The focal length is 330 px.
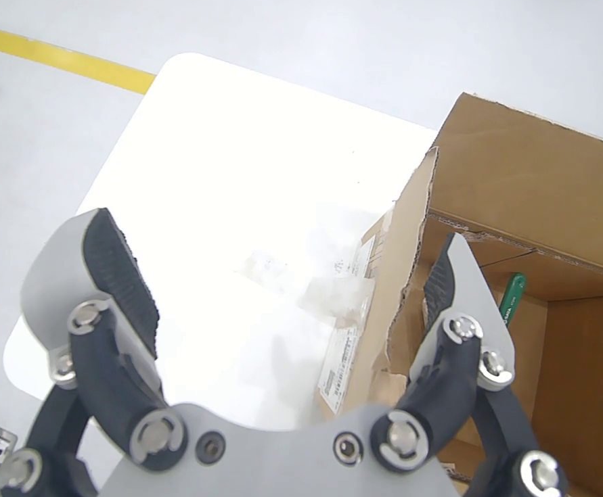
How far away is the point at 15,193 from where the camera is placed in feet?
3.454

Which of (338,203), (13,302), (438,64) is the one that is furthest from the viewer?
(438,64)

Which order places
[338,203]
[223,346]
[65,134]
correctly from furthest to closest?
[65,134], [338,203], [223,346]

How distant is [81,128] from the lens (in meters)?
1.126

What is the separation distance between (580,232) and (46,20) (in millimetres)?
1918

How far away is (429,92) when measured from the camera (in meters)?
1.281

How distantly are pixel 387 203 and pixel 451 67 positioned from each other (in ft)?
3.837

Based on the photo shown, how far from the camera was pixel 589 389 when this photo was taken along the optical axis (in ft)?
1.281

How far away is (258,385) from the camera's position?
445 mm

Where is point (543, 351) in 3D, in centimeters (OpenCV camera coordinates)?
(34.8, 14.8, 48.0)

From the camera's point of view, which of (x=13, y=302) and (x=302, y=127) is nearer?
(x=302, y=127)

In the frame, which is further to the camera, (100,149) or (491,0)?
(491,0)

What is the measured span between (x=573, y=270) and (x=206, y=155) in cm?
51.3

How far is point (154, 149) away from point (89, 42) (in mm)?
1188

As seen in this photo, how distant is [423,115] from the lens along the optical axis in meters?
1.254

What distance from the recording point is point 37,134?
1104 millimetres

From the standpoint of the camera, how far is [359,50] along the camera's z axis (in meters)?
1.295

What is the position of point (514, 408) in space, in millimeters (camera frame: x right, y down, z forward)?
(53, 40, 84)

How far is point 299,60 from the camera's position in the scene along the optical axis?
1262mm

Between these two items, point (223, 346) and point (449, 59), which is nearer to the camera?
point (223, 346)

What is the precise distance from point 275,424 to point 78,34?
64.83 inches

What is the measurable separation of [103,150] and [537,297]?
1319mm

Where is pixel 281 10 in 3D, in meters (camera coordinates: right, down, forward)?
(-0.086, -1.039, 1.308)
